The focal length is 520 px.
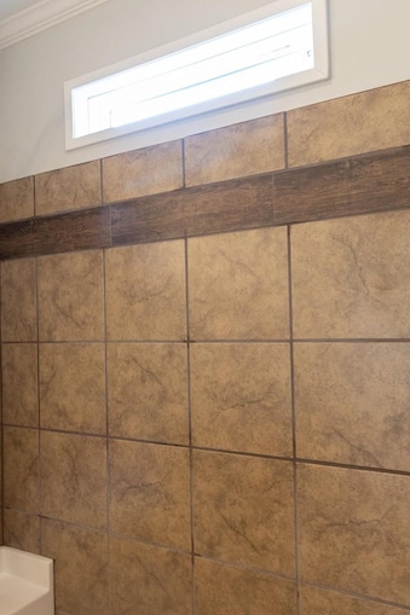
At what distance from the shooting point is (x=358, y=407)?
1.37 m

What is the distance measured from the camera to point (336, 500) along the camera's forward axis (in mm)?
1382

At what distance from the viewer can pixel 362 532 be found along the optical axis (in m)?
1.35

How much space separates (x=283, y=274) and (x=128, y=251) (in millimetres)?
530

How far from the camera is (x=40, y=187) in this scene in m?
1.92

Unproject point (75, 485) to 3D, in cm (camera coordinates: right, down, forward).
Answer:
(-46, 62, 178)

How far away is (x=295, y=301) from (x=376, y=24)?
0.73 m

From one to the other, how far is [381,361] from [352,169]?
1.64ft

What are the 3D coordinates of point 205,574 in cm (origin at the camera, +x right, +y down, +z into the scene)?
(0, 80, 155)

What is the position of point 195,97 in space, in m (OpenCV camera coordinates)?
(-0.04, -0.66, 1.67)

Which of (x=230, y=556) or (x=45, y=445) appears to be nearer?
(x=230, y=556)

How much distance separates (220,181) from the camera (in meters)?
1.57

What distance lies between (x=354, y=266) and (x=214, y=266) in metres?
0.40

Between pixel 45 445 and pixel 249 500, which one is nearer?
pixel 249 500

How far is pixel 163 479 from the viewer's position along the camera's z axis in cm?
162

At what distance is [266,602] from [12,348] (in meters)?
1.24

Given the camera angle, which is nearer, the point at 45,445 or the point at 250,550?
the point at 250,550

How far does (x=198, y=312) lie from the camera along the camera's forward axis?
158 cm

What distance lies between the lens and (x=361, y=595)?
134 cm

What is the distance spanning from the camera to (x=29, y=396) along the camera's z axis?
1.91m

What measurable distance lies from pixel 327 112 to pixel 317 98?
5 cm
